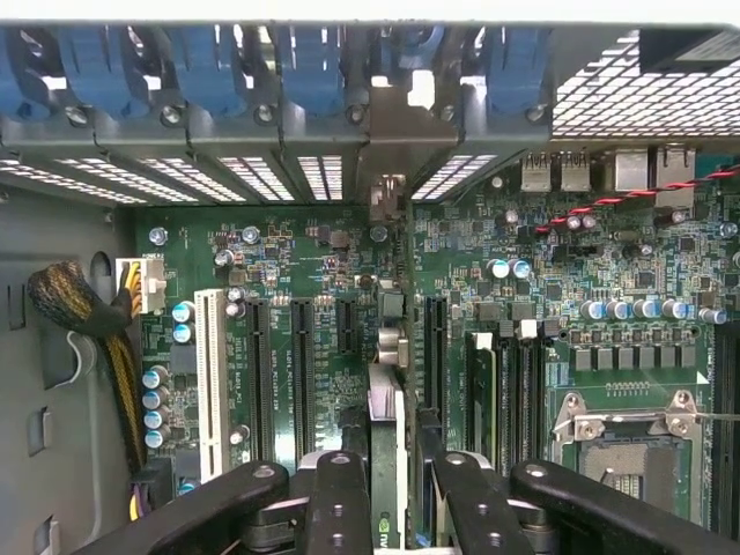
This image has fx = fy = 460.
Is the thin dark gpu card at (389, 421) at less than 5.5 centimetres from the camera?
No

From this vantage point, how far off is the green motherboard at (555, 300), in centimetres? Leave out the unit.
21.7

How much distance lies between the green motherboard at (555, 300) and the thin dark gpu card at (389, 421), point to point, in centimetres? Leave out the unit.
12.1

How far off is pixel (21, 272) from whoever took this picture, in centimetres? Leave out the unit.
14.3

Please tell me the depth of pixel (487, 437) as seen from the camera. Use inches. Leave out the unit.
7.9

